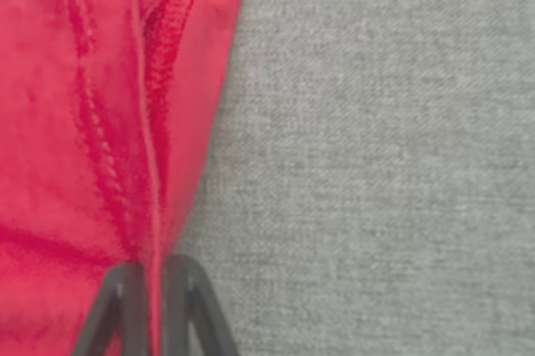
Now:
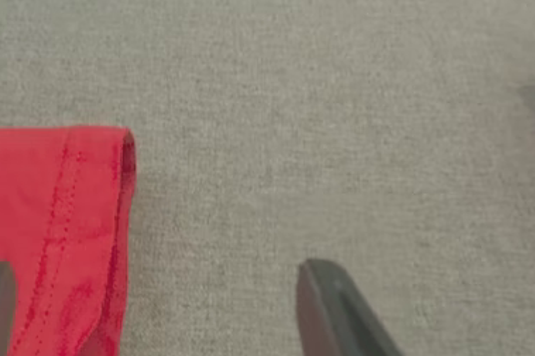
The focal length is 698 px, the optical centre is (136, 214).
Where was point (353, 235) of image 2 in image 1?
out of view
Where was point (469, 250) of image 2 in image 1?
out of view
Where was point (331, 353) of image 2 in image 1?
on the gripper
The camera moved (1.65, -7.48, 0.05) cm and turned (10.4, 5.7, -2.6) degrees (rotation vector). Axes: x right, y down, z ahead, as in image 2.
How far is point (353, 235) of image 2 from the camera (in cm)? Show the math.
Same point in image 1: out of view, so can't triangulate
Estimated depth ≈ 20.1 cm
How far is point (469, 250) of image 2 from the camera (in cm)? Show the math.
Same point in image 1: out of view, so can't triangulate
Estimated depth ≈ 19.6 cm
